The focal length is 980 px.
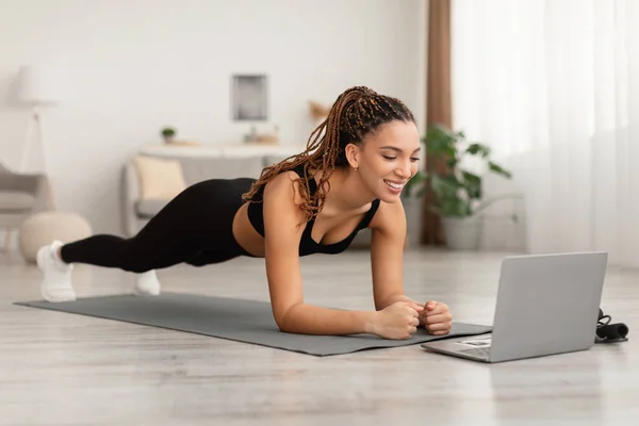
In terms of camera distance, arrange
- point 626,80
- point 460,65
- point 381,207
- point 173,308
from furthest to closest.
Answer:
point 460,65 → point 626,80 → point 173,308 → point 381,207

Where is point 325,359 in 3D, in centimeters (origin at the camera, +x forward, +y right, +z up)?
(225, 1, -34)

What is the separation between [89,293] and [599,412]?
287 cm

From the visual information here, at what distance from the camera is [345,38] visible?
861 centimetres

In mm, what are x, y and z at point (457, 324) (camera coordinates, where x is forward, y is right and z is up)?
(2838, 400, -323)

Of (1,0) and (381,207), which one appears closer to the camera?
(381,207)

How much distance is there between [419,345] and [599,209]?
364cm

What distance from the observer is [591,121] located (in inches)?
237

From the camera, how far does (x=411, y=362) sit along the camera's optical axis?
2201 mm

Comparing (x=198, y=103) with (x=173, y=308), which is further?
(x=198, y=103)

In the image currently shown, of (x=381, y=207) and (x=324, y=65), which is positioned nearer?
(x=381, y=207)

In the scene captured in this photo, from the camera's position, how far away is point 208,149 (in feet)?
25.8

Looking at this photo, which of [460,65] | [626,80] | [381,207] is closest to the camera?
[381,207]

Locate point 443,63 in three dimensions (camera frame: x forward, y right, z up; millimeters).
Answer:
(8211, 1041, 1256)

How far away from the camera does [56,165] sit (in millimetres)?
8305

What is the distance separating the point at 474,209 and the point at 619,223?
2.44m

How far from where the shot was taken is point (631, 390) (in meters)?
1.89

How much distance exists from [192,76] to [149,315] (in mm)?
5509

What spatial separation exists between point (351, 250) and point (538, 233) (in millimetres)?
1767

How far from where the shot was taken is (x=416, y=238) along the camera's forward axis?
8.44m

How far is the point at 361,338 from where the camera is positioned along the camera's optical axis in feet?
8.29

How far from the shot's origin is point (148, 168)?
7293mm

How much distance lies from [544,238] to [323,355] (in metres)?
4.48
